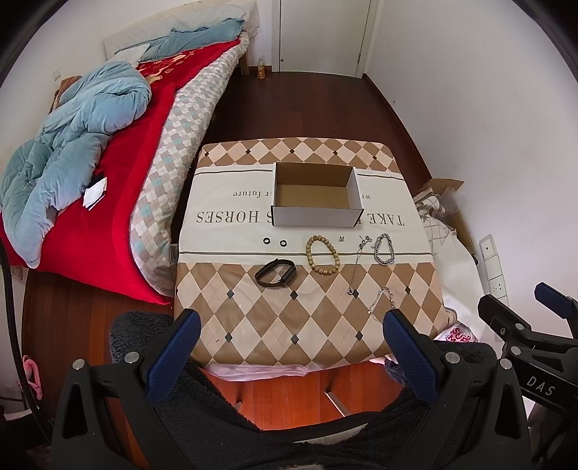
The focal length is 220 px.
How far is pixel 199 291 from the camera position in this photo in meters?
0.401

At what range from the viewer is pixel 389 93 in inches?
54.09

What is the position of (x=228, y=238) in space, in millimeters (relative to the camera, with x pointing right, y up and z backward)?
(-129, 15, -451)

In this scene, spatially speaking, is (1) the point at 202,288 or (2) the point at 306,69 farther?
(2) the point at 306,69

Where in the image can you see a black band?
[275,273]

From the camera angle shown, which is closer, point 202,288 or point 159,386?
point 159,386

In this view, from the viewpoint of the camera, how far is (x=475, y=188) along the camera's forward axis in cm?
72.6

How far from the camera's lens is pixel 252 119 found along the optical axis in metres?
1.332

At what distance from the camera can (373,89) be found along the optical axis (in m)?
1.619

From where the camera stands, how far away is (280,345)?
0.367 meters

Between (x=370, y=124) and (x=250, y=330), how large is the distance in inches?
62.33

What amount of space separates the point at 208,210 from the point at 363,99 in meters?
1.805

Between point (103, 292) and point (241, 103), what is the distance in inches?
62.47

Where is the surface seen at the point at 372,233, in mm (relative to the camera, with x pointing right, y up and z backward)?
(181, 27, -470)

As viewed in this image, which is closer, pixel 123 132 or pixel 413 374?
pixel 413 374

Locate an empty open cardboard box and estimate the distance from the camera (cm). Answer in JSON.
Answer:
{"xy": [316, 195], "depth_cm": 50.5}

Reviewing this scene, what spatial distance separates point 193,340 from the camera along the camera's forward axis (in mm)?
97

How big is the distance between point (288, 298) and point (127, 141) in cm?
71.3

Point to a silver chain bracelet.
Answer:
(384, 250)

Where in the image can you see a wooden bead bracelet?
[322,256]

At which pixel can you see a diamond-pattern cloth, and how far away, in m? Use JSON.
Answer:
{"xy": [282, 318], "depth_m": 0.388}

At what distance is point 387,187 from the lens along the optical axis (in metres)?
0.530

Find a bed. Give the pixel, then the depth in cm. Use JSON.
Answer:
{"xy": [108, 174], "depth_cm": 45.9}
